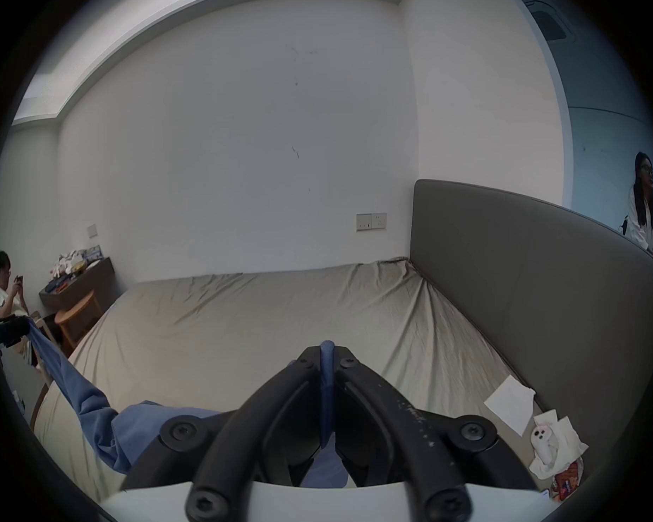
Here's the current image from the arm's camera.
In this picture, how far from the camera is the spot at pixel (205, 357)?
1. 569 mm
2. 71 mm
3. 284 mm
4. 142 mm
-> 1.
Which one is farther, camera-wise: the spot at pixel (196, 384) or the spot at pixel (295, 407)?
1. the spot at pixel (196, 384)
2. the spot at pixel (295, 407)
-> 1.
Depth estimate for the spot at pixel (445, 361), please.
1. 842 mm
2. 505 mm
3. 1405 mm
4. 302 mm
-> 2.
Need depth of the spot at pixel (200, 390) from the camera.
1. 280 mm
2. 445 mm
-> 2.
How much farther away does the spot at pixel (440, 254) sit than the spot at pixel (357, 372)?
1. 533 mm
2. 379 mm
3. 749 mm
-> 3.
